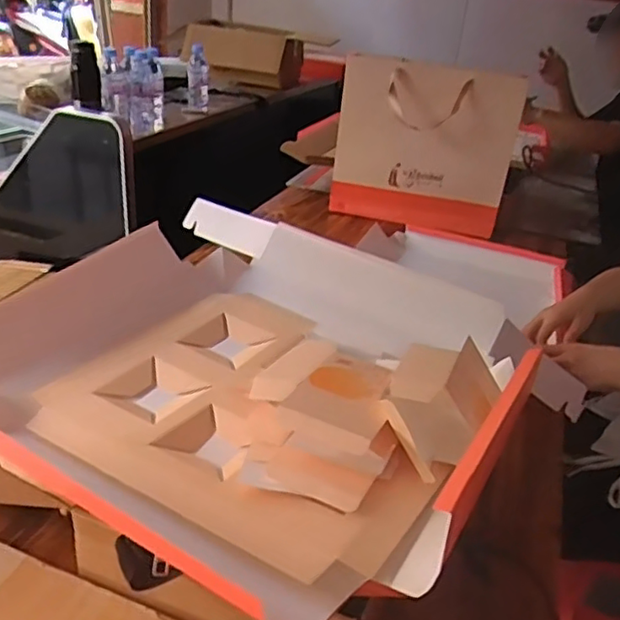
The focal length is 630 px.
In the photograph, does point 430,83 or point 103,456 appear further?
point 430,83

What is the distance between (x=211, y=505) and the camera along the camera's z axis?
515 mm

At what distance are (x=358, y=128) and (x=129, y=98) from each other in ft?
2.300

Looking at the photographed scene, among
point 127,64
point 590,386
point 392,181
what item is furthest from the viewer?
point 127,64

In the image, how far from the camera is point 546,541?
27.65 inches

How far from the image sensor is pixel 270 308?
0.835 metres

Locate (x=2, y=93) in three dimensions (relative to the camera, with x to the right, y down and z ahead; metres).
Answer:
(-0.835, -0.590, 1.717)

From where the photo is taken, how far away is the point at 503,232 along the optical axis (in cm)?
178.7

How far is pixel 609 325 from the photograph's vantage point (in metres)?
1.324

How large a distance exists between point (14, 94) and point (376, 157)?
105.5cm

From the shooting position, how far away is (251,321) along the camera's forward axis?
81.1cm

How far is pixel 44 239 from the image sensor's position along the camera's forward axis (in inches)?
81.69

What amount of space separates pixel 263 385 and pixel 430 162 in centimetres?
97.8

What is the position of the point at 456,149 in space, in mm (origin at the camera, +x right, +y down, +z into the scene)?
(325, -357, 1405)

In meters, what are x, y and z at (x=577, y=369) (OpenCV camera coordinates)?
(0.377, 0.084, 0.890)

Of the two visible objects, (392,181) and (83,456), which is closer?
(83,456)

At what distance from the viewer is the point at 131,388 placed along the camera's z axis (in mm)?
670

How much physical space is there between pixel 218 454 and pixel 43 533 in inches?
7.44

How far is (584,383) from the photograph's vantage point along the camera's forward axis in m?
0.892

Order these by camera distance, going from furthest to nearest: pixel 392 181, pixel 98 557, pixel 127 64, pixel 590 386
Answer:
1. pixel 127 64
2. pixel 392 181
3. pixel 590 386
4. pixel 98 557

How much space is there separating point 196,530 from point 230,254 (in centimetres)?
46.5

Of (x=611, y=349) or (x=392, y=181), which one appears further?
(x=392, y=181)

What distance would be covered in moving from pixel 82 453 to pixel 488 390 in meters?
0.423
